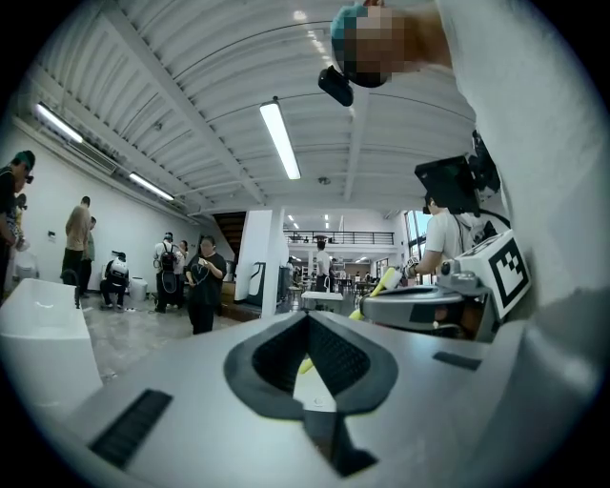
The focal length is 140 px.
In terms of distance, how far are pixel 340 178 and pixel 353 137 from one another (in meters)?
0.86

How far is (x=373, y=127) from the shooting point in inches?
50.00

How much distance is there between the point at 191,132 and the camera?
142.4 cm

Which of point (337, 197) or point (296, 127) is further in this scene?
point (337, 197)

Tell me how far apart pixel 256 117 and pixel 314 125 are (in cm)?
67.8

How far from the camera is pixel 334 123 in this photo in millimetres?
1325

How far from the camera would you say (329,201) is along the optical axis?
278.8 cm

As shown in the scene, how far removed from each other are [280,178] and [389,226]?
3.02 meters

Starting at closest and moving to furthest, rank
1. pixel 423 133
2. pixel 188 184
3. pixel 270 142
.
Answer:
1. pixel 423 133
2. pixel 270 142
3. pixel 188 184

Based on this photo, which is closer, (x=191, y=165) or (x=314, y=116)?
(x=314, y=116)

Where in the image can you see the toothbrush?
(387, 281)

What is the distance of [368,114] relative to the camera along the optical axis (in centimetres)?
114.6

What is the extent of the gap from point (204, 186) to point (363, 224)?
13.310 ft

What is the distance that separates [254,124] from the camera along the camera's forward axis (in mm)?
1406

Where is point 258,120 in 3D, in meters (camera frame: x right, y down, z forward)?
(-0.566, -1.463, 1.355)

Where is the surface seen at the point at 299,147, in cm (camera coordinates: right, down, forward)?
(-9.2, -131.2, 174.3)

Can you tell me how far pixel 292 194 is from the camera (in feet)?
9.75

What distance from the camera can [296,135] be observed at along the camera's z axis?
1.56 meters
